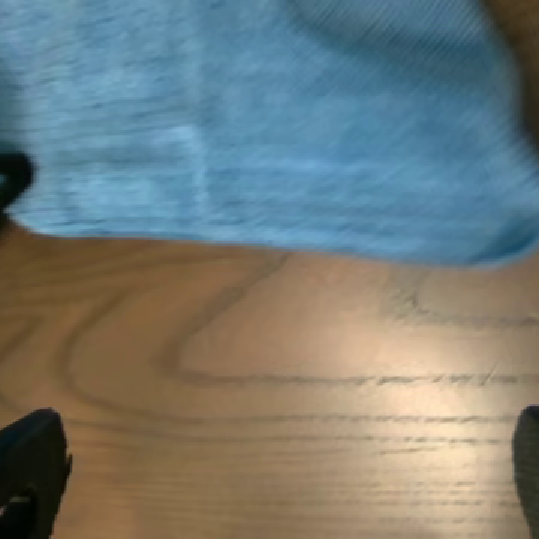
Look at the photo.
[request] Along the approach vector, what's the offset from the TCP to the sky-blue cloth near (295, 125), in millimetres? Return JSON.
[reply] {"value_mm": 126}
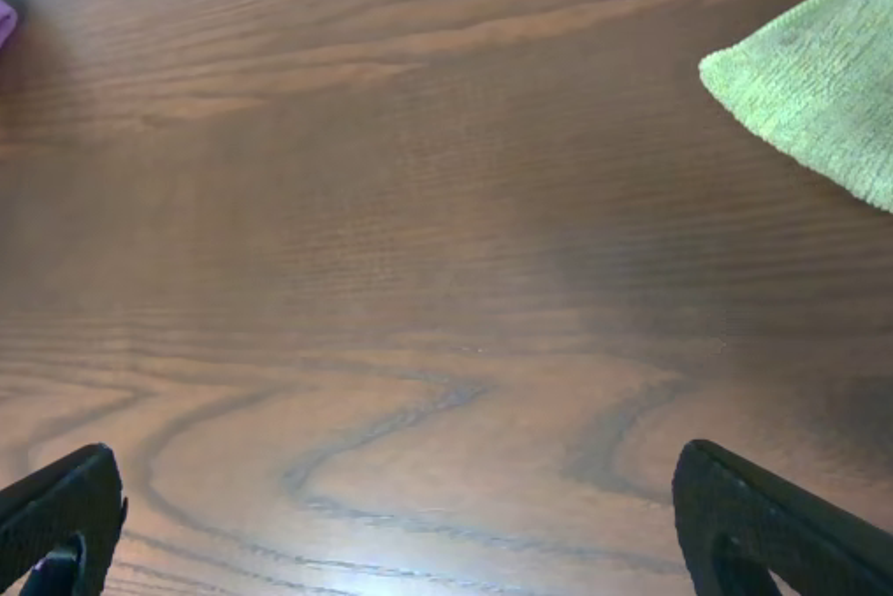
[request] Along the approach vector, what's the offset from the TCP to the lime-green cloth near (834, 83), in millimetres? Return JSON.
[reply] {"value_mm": 163}
